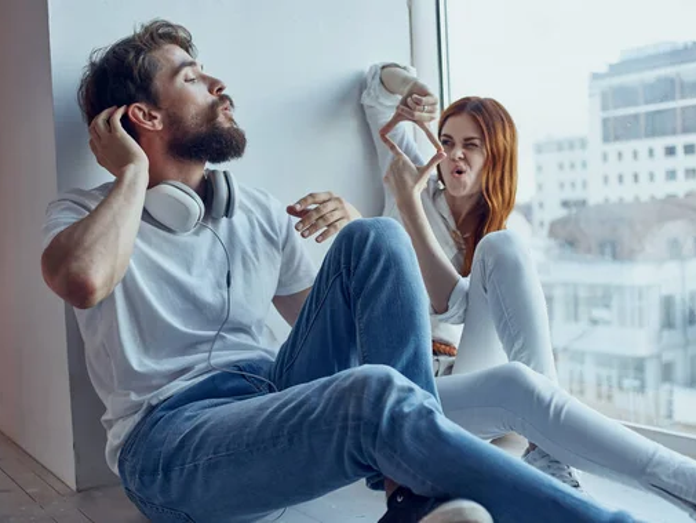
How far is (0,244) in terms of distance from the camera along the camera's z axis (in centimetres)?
221

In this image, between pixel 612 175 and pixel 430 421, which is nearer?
pixel 430 421

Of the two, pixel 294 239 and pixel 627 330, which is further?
pixel 627 330

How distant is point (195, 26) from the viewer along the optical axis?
78.5 inches

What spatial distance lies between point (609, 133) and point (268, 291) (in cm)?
101

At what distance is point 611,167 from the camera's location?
7.12 ft

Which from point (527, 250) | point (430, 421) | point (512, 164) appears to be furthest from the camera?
point (512, 164)

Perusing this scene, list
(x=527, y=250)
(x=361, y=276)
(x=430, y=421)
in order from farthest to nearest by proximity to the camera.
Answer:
(x=527, y=250), (x=361, y=276), (x=430, y=421)

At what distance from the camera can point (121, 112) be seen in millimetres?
1693

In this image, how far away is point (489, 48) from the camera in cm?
249

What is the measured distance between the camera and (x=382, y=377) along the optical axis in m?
1.17

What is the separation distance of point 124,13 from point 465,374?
1082 mm

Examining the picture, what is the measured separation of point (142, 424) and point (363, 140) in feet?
3.63

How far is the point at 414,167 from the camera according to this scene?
2022mm

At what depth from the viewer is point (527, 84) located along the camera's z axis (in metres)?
2.41

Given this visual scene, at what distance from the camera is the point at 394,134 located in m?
2.26

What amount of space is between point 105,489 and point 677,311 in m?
1.38

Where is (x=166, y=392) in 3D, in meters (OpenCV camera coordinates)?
(-0.32, 0.23, 1.50)

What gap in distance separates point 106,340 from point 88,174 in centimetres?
41

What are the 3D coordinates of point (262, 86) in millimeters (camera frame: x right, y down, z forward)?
(-213, -437, 2117)

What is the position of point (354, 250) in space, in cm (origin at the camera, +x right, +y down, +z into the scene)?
(1, -2, 147)

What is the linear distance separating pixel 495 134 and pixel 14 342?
4.35 ft

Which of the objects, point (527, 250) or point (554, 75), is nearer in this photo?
point (527, 250)
